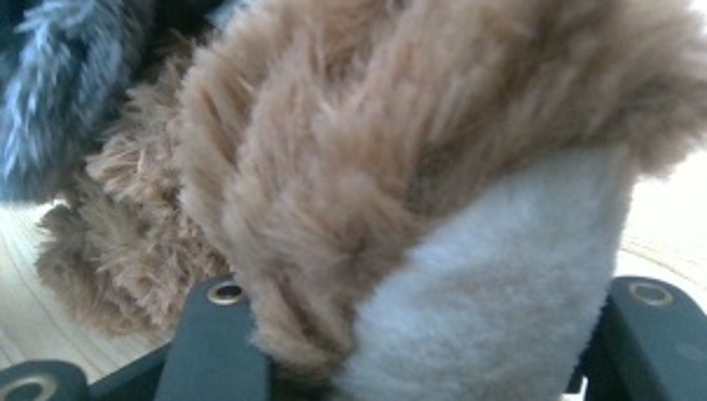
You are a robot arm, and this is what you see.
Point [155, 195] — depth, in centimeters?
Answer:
roughly 10.5 centimeters
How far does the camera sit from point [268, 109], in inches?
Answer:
roughly 2.6 inches
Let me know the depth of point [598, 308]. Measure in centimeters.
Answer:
roughly 6.9 centimeters
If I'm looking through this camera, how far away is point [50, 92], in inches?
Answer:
roughly 4.5 inches
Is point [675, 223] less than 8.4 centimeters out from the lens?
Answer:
no
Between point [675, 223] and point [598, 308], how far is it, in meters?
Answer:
roughly 0.111 meters
